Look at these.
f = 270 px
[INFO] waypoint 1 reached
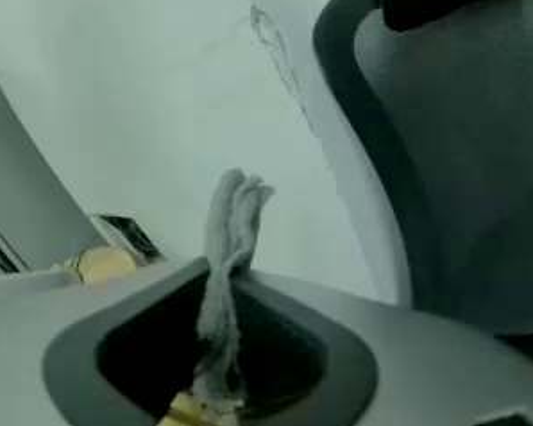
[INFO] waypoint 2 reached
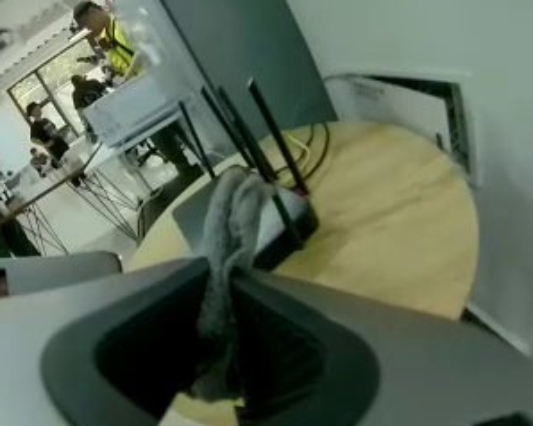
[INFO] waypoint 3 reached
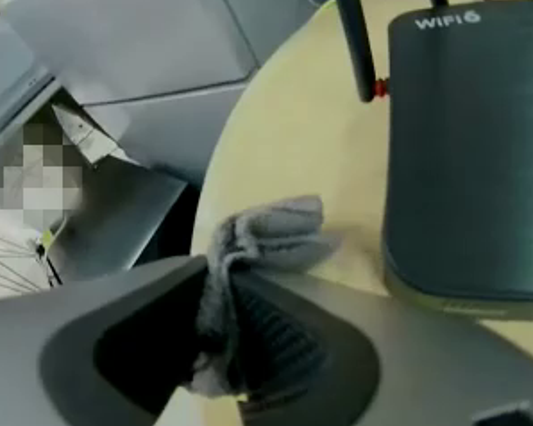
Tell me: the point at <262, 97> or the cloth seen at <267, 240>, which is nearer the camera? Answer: the cloth seen at <267, 240>
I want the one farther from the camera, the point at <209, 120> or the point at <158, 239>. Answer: the point at <158, 239>
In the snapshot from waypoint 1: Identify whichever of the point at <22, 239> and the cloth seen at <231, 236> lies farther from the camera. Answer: the point at <22, 239>
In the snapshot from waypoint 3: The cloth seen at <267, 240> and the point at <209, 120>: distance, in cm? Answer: 34.1 cm
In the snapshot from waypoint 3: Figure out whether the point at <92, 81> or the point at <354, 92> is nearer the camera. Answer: the point at <354, 92>
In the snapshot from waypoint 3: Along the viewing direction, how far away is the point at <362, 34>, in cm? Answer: 12.2 cm
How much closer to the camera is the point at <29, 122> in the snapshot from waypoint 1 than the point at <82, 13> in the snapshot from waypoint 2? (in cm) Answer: 68.1 cm
